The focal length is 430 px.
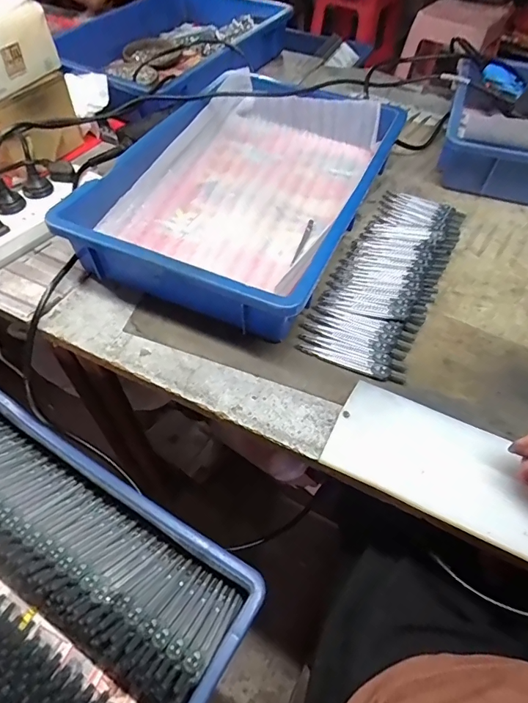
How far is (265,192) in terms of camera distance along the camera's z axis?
1.919ft

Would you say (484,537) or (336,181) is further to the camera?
(336,181)

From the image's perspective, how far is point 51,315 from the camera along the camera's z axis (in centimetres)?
46.7

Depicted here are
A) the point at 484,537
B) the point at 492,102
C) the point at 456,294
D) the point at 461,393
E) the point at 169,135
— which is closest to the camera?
the point at 484,537

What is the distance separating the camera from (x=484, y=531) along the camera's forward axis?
0.335 m

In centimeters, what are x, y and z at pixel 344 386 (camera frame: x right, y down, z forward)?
(7.8, 3.4, 42.1)

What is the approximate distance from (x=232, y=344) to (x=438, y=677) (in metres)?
0.325

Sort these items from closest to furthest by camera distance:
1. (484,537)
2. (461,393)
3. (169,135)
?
(484,537)
(461,393)
(169,135)

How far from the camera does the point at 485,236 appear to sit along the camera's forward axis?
55.2cm

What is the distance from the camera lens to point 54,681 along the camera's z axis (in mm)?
384

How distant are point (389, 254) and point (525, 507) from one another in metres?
0.307

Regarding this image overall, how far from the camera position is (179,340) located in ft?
1.479

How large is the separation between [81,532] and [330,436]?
0.272 meters

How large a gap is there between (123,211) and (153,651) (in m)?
0.457

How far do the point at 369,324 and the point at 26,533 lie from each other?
403mm

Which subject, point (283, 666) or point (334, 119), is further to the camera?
point (283, 666)

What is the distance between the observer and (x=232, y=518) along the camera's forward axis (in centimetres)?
91.3

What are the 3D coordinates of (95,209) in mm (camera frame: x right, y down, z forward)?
(-191, -161, 490)

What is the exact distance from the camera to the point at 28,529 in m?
0.422

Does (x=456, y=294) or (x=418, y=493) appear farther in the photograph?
(x=456, y=294)

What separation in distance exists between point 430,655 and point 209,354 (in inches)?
12.61

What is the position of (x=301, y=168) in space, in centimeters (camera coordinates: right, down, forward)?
(5.7, -27.4, 64.8)

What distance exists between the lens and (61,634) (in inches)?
17.07
